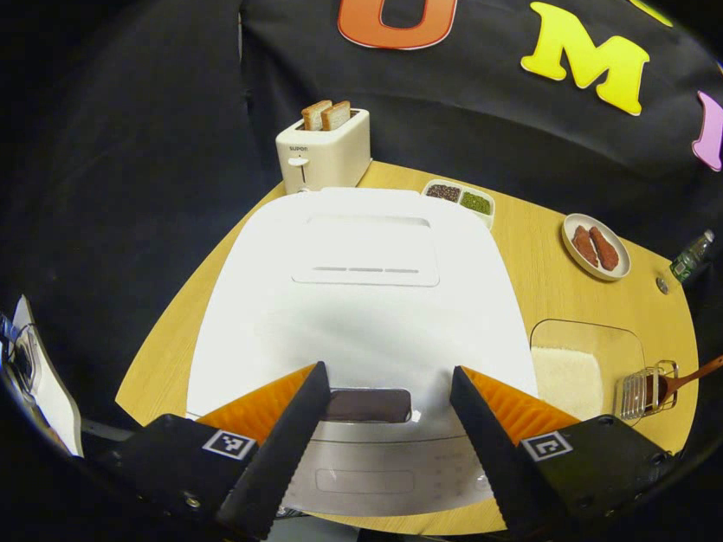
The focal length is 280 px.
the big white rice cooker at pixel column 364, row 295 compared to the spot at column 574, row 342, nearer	big white rice cooker at pixel column 364, row 295
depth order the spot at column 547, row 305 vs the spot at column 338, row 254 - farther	spot at column 547, row 305
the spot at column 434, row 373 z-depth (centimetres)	14.6
